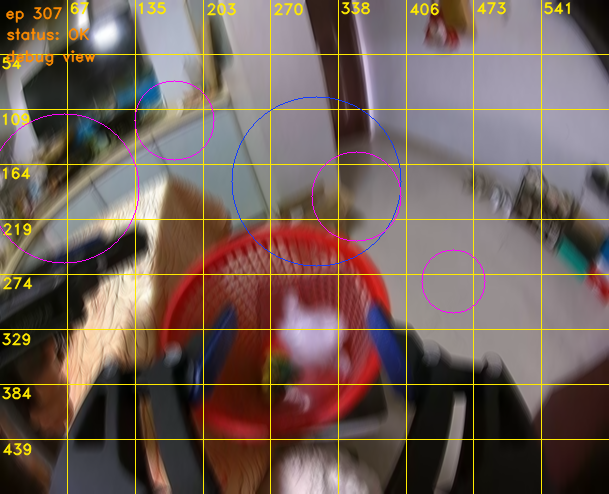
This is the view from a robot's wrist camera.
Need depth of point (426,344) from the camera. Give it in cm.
Roughly 72.6 centimeters.

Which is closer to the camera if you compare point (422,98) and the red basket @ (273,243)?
The red basket @ (273,243) is nearer the lens.

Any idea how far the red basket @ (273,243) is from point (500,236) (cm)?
Best guess: 132.5 centimeters.

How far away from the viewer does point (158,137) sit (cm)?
The depth is 79.4 centimeters.

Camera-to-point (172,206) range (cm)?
The camera is 40.4 centimeters from point (172,206).

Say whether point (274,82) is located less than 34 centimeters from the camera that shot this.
no

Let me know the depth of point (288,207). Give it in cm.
Close to 104.0 centimeters.

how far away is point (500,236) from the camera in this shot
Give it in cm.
I'd estimate 95.3 centimeters.

